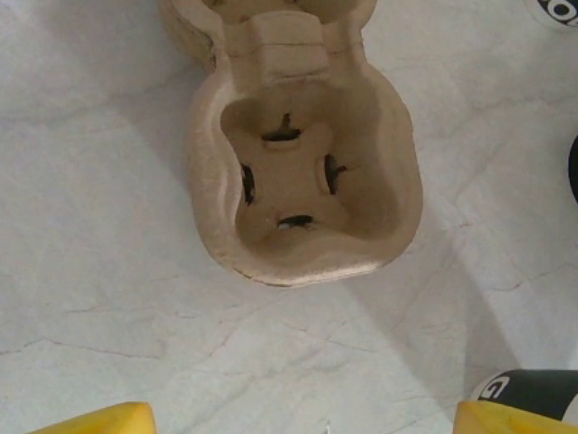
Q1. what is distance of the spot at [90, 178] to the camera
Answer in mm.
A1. Somewhere near 296 mm.

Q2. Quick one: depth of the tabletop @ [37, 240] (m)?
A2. It's about 0.284 m away.

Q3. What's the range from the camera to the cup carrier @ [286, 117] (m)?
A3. About 0.275 m.

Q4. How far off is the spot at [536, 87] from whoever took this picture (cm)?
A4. 38.4 cm from the camera.

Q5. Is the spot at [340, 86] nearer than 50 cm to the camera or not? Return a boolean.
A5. true

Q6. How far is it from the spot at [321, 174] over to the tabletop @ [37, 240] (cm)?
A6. Just about 15.5 cm.

